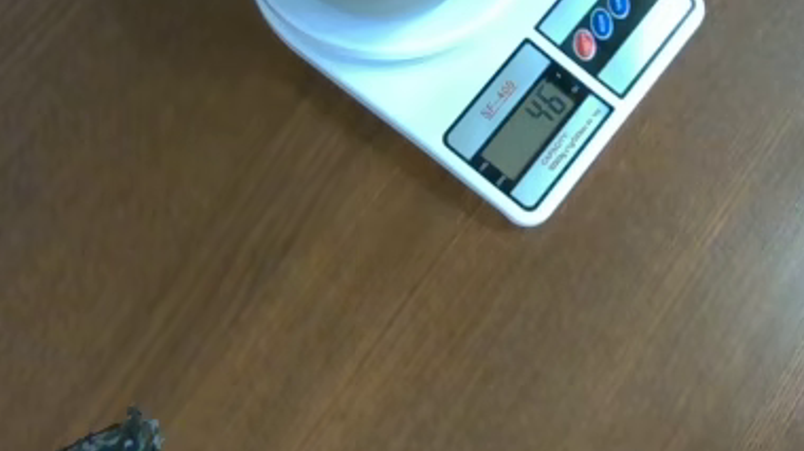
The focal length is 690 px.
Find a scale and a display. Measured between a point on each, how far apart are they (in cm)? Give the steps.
Scale: pixel (506, 77), depth ≈ 33.3 cm
Display: pixel (540, 115), depth ≈ 33.3 cm
Difference across the image ≈ 2.5 cm
Depth difference = 33.3 - 33.3 = 0.0 cm
Straight-line distance = √(difference across the image² + depth difference²) = √(2.5² + 0.0²) = 2.5 cm
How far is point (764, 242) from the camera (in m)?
0.34
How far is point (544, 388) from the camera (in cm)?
32.3
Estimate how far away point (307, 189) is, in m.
0.34
